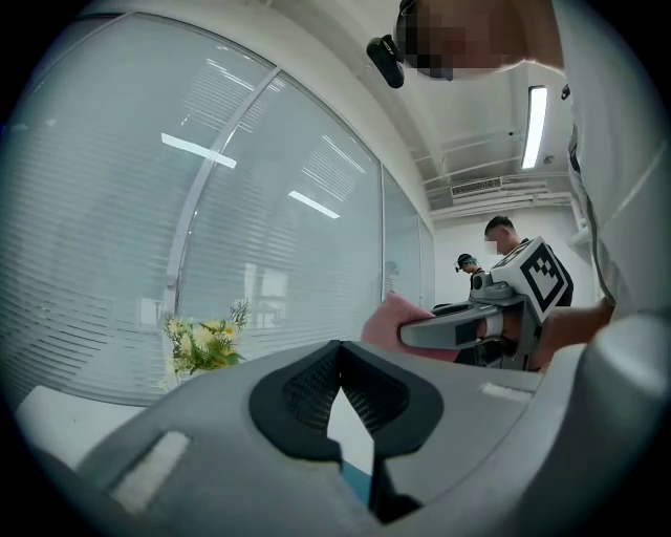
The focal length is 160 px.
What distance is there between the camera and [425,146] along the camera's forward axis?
6.928 ft

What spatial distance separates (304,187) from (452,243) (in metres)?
3.523

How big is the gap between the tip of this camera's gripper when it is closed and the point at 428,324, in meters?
0.082

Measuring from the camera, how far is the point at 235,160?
466 mm

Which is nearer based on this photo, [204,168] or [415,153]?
[204,168]

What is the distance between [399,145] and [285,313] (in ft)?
9.208

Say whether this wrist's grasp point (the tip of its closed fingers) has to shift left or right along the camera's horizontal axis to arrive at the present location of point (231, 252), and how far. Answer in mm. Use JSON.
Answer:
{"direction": "left", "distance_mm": 342}

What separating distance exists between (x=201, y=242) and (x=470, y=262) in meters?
2.536

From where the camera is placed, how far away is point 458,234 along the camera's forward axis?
9.572 feet

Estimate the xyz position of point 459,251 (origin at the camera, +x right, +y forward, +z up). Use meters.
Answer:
(2.652, 2.805, 0.313)

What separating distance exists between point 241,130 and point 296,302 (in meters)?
0.756

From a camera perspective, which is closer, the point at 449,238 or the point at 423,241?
the point at 423,241

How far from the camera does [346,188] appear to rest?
36.96 inches

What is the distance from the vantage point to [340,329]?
0.813 m

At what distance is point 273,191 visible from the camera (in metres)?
0.581

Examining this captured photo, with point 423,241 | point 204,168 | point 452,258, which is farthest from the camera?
point 452,258

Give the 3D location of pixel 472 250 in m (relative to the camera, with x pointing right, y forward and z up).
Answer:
(2.879, 2.659, 0.330)

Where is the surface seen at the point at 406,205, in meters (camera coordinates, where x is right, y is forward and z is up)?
(0.914, 1.813, 0.768)

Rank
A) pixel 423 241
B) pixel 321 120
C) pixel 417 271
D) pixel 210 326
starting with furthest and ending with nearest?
pixel 423 241
pixel 417 271
pixel 321 120
pixel 210 326

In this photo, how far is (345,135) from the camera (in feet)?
3.293

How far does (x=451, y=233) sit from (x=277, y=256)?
12.476ft

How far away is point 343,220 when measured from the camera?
0.892 meters

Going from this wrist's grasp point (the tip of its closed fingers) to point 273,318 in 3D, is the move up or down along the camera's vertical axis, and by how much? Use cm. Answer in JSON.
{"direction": "down", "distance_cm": 14.3}

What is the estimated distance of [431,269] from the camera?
266.5cm

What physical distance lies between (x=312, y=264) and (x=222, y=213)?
0.415 m

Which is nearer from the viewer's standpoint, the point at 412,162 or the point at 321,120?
the point at 321,120

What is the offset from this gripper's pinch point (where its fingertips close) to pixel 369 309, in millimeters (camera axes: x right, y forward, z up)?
(234, 916, -242)
